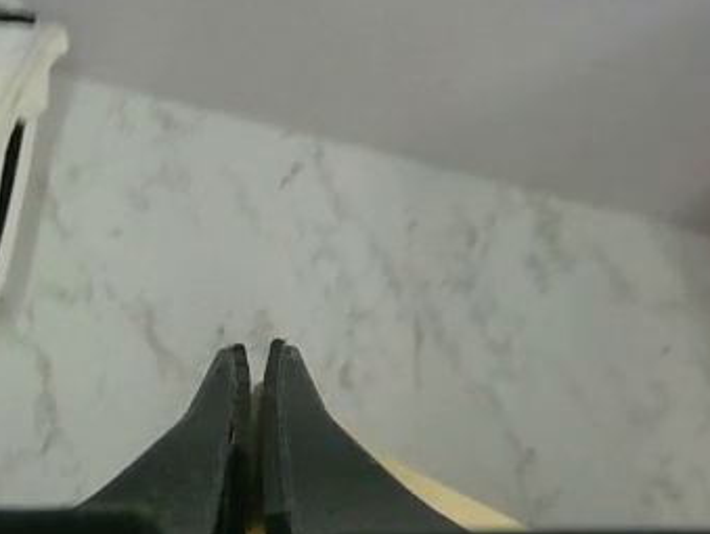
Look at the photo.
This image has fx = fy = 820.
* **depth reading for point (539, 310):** 87.1 cm
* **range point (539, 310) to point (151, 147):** 42.7 cm
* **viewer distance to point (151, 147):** 78.5 cm
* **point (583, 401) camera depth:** 83.4 cm
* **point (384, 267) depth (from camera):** 82.2 cm
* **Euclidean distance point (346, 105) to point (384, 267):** 16.8 cm
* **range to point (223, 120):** 83.6 cm
